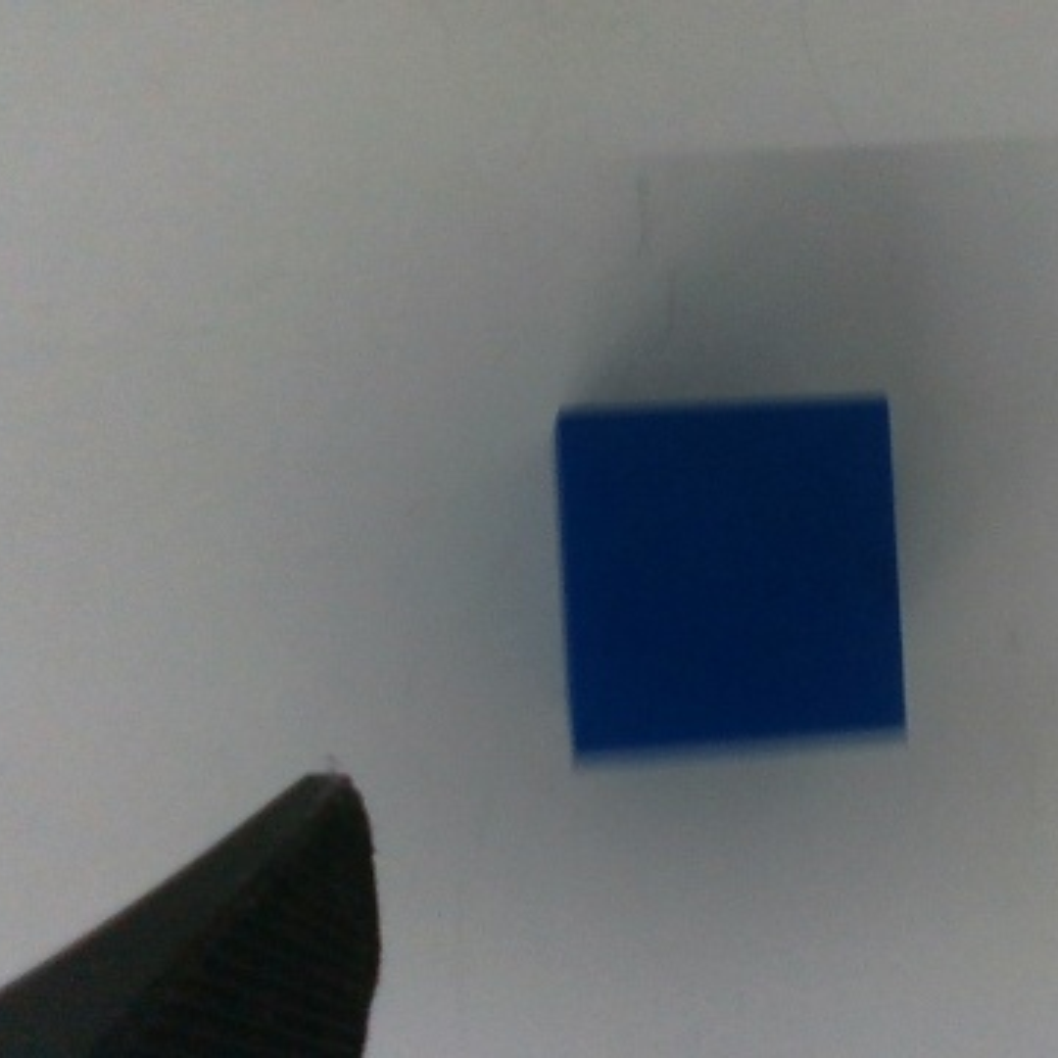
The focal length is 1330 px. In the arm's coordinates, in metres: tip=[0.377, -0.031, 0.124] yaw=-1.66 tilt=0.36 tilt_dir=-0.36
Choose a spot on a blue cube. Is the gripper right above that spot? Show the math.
Blue cube: pixel (730, 577)
Spot straight below the gripper: (686, 718)
Error right in the image: about 0.007 m
Error up in the image: about 0.024 m
Image right, in the arm's axes = (cos(yaw), sin(yaw)) = (cos(-1.66), sin(-1.66)) = (-0.089, -0.996)
Image up, in the arm's axes = (-sin(yaw), cos(yaw)) = (0.996, -0.089)
Move = error right * image right + error up * image up = 0.007 * (-0.089, -0.996) + 0.024 * (0.996, -0.089) = (0.023, -0.009) m
Goal = tip + move = (0.377, -0.031) + (0.023, -0.009) = (0.400, -0.040) m
Length of the move = sqrt(0.023^2 + (-0.009)^2) = 0.025 m
Lined up (within 0.02 m)? 0.025 >= 0.02, so no
